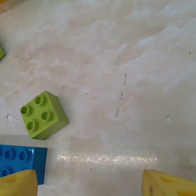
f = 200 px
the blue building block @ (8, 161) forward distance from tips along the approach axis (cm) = 6.4
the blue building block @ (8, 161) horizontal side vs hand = left
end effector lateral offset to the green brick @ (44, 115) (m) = 0.038 to the left
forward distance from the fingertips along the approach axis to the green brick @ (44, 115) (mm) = 79
